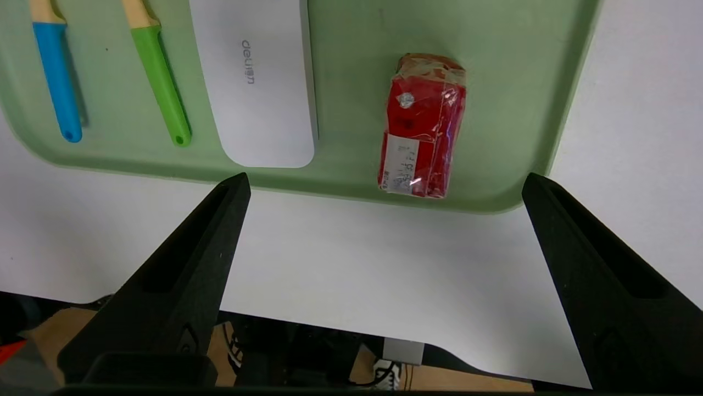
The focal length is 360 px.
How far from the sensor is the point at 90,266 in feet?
1.083

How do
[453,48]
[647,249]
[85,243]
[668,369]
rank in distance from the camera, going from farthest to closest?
1. [85,243]
2. [647,249]
3. [453,48]
4. [668,369]

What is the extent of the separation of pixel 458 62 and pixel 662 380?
0.603 ft

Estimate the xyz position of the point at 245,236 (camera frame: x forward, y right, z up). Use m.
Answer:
(0.287, -0.087, -0.027)

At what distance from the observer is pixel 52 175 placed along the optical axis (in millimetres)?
293

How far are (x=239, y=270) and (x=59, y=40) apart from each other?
0.201 meters

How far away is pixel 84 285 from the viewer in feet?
1.126

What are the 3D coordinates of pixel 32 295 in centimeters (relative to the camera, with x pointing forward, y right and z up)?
(36.1, -32.8, -9.4)

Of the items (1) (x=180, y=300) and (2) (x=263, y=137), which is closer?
(1) (x=180, y=300)

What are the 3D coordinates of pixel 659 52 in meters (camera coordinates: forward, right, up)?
(0.193, 0.166, 0.082)

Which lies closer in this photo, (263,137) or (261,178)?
(263,137)

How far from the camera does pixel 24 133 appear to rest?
0.894 feet

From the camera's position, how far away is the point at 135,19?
211 millimetres

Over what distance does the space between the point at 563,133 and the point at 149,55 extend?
259mm

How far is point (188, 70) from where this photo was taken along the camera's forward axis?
0.235 meters

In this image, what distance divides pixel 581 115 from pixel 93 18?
0.313m

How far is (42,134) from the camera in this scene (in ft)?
0.907

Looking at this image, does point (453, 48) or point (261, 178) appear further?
point (261, 178)

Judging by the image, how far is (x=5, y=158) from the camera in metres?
0.293

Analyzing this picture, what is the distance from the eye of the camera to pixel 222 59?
208 millimetres

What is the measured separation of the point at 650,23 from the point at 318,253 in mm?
248

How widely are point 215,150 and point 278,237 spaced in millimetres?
80

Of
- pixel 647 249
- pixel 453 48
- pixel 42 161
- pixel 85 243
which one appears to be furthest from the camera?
pixel 85 243
